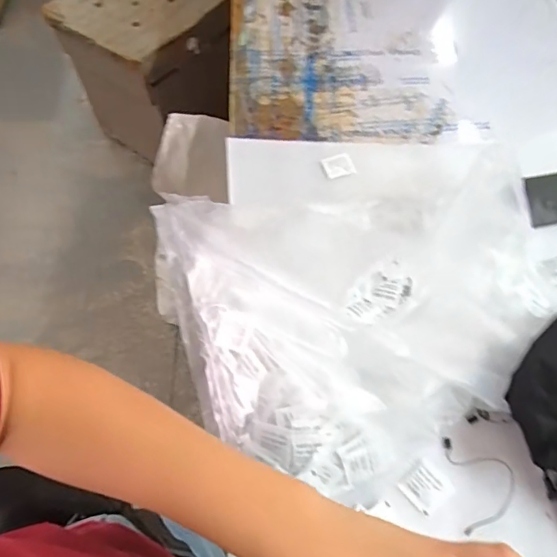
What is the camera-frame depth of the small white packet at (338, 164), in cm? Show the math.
Edges: (323, 171), (353, 162)
Actual size across the view ≈ 4.5 cm
Apparent size = √((353 − 323)² + (171 − 162)²) = 31 px
Focal length ≈ 500 px
Depth = focal length × actual size / apparent size = 500 × 4.5 / 31 = 72.6 cm
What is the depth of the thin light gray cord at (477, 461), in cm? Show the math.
Edges: (444, 437), (469, 536)
Actual size across the view ≈ 10.4 cm
Apparent size = √((469 − 444)² + (536 − 437)²) = 102 px
Depth = focal length × actual size / apparent size = 500 × 10.4 / 102 = 51.0 cm
